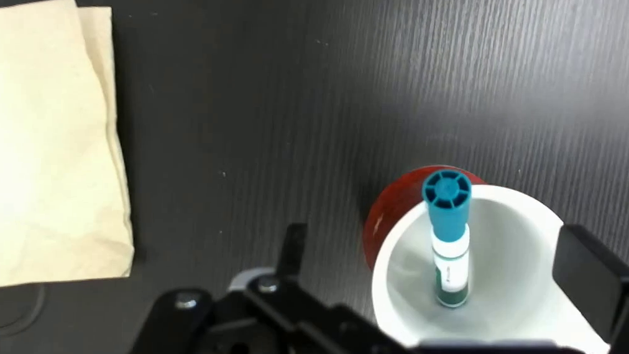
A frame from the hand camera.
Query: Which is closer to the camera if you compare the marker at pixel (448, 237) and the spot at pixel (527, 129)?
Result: The marker at pixel (448, 237)
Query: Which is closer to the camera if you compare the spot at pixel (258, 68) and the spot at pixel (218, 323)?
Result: The spot at pixel (218, 323)
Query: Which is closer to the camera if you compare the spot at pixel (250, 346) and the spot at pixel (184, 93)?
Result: The spot at pixel (250, 346)
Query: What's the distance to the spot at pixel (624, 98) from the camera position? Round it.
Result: 11 inches
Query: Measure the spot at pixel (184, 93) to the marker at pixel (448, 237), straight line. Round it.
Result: 7 inches
